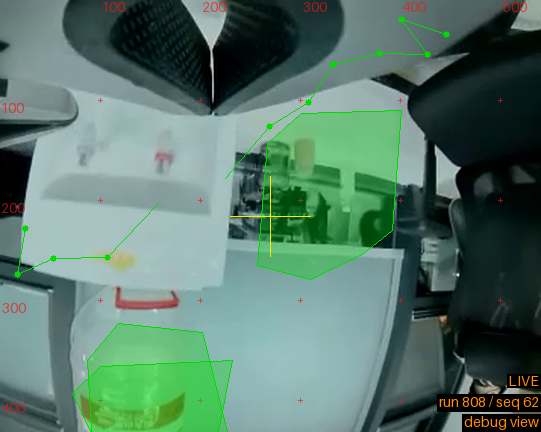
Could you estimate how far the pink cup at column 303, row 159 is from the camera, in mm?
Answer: 836
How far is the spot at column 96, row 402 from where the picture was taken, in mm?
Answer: 236
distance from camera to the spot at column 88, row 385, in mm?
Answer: 243
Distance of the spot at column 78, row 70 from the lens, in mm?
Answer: 51
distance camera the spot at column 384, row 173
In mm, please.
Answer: 1129
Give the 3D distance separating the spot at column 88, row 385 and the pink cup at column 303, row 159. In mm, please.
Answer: 868
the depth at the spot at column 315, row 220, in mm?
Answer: 1186
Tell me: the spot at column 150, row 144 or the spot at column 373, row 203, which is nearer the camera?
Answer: spot at column 150, row 144
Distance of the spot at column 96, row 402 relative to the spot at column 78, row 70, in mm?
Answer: 455
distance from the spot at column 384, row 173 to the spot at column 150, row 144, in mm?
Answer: 1119
